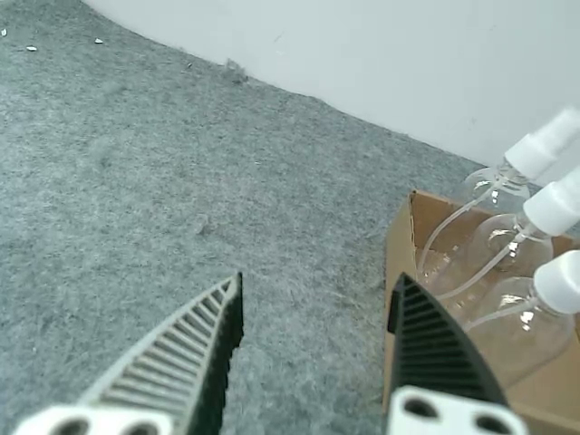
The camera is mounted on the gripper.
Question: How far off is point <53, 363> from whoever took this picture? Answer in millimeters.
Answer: 237 millimeters

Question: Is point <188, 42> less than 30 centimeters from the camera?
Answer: no

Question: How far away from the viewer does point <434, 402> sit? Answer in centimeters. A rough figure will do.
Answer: 8 centimeters

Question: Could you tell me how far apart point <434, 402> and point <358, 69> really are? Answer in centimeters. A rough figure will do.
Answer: 49 centimeters

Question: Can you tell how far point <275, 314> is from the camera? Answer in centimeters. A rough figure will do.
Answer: 30 centimeters

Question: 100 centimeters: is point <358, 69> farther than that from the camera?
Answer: no

